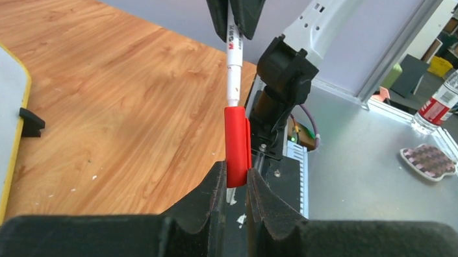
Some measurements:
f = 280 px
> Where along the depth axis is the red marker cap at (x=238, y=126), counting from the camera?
Roughly 5.6 in
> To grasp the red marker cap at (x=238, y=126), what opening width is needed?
Roughly 0.5 in
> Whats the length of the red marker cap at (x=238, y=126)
Roughly 1.6 in
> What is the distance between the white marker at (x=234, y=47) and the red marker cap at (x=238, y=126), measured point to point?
Roughly 2.2 in
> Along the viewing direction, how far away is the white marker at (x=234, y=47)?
Roughly 6.7 in
